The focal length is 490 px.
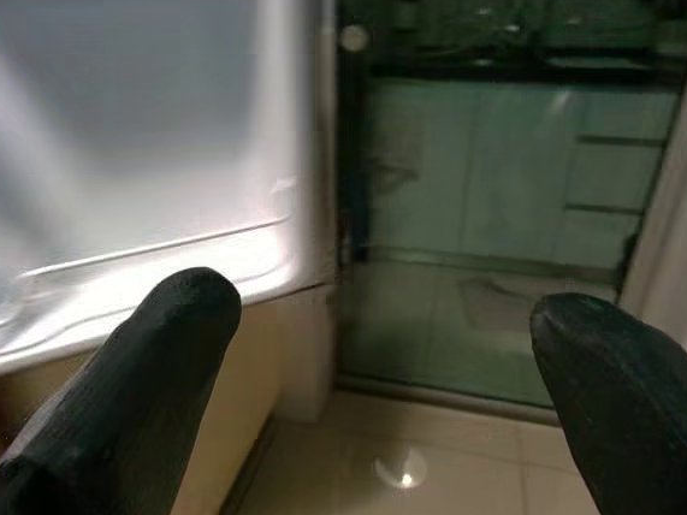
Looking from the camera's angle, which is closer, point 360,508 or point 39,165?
point 39,165

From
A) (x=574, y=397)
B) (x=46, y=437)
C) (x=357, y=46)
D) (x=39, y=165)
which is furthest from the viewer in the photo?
(x=357, y=46)

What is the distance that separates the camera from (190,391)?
7.8 cm

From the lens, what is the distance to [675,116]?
2.879 ft

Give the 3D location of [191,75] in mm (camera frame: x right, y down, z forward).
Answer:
(-104, -125, 335)

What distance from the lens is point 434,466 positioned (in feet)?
3.337

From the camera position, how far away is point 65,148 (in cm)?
32.0

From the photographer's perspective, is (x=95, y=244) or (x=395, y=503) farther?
(x=395, y=503)

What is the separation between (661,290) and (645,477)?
1.023m

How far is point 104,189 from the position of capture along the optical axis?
1.119 feet

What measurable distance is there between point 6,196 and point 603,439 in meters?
0.359

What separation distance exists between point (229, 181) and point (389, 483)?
2.692 ft

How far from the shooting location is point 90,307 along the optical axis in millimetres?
333

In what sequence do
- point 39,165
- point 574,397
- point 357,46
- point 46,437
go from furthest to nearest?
point 357,46
point 39,165
point 574,397
point 46,437

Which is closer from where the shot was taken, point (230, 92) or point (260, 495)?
point (230, 92)

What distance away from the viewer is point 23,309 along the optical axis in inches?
12.58

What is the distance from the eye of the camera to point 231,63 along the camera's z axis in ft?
1.117

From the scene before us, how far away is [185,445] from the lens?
0.260 ft

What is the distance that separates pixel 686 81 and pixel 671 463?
1.027m

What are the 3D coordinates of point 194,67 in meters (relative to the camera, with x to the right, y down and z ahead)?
(-0.102, -0.130, 0.334)

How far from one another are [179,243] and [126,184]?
0.192ft

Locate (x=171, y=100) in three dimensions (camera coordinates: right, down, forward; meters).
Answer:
(-0.119, -0.109, 0.337)
